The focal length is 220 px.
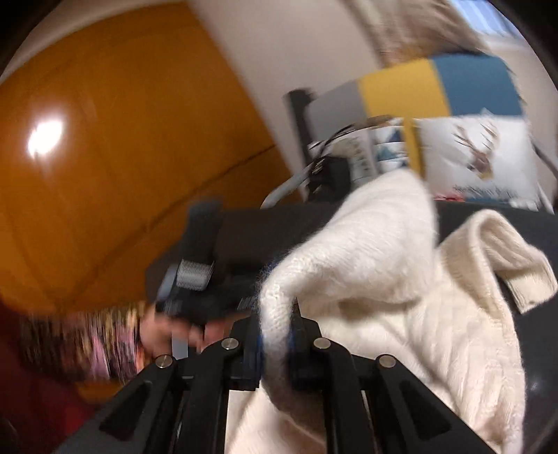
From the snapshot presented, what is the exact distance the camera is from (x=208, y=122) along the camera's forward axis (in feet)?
4.083

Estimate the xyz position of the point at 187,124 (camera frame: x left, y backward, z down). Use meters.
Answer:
(0.571, -1.156, -0.770)

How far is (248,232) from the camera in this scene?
709 mm

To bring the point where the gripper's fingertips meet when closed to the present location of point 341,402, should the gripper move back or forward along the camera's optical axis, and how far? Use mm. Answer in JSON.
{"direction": "back", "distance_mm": 81}

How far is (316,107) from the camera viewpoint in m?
1.007

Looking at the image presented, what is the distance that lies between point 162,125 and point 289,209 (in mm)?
1037

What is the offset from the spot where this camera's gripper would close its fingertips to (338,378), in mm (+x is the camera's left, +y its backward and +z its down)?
(-19, 72, 7)

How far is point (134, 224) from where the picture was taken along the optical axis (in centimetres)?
102.6

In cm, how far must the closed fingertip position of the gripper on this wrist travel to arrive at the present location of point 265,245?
44.0

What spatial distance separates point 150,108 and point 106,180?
0.527m

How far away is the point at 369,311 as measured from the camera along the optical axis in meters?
0.184

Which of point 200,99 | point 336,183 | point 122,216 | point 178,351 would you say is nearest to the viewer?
point 178,351

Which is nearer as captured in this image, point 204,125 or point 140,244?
point 140,244

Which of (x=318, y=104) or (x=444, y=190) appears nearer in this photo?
(x=444, y=190)

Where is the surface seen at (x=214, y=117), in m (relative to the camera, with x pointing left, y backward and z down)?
(0.422, -1.264, -0.875)

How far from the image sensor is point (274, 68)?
1.138m

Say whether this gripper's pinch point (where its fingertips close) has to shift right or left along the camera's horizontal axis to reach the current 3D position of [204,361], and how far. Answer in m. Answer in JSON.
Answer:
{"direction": "left", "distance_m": 0.027}

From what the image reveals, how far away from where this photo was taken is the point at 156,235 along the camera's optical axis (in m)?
1.111

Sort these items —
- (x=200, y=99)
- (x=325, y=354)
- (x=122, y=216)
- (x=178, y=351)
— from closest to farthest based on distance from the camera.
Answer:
(x=325, y=354) < (x=178, y=351) < (x=122, y=216) < (x=200, y=99)

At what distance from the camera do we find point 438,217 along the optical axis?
322 mm

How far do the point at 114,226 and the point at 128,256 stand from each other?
18.8 cm

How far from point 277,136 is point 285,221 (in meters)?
1.233

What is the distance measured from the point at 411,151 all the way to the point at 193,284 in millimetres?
898

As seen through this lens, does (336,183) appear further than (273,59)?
No

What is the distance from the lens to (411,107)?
618mm

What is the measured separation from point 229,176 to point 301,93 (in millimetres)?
729

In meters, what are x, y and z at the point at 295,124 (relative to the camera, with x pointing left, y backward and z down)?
(-0.128, -1.200, -0.748)
